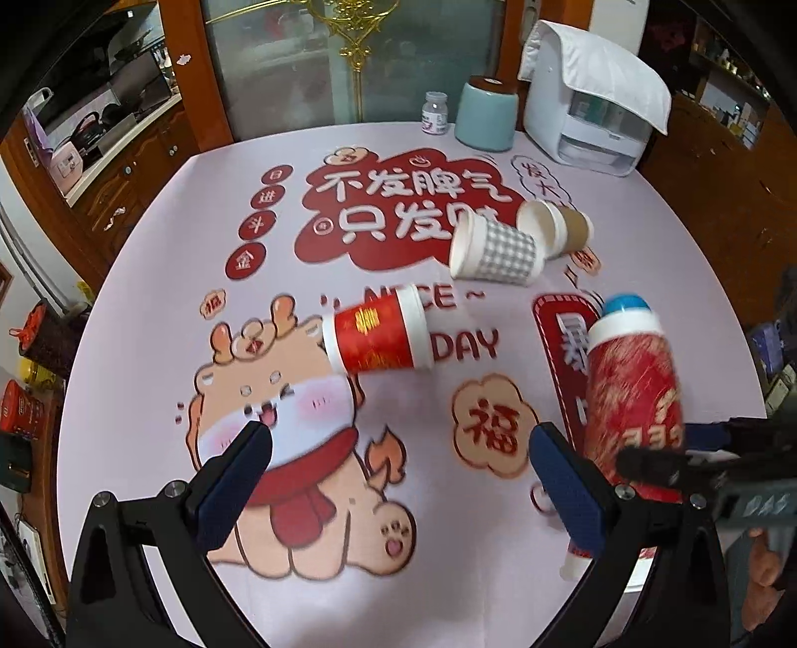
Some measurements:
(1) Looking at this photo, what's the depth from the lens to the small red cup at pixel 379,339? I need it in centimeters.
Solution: About 22.5cm.
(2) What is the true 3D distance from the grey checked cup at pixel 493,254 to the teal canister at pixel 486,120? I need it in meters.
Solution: Just about 0.343m.
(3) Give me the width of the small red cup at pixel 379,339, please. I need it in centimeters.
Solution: About 5.5cm, judging by the image.
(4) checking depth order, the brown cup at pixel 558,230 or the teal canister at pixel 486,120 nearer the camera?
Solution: It looks like the brown cup is nearer.
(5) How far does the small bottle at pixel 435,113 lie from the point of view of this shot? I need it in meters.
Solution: 0.468m.
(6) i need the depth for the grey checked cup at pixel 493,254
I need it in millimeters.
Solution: The grey checked cup at pixel 493,254 sits about 276mm away.
